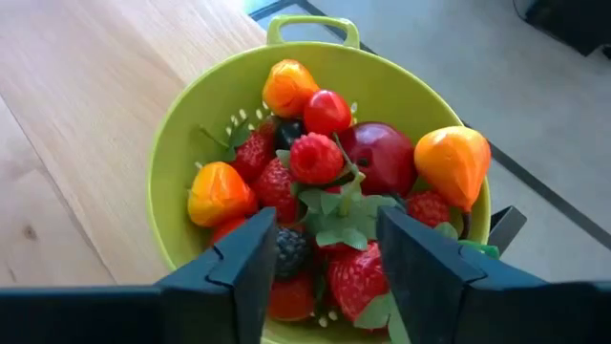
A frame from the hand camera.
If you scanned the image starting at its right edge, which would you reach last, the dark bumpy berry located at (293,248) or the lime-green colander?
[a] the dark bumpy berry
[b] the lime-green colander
a
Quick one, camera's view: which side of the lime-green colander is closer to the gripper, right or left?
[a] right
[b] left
b
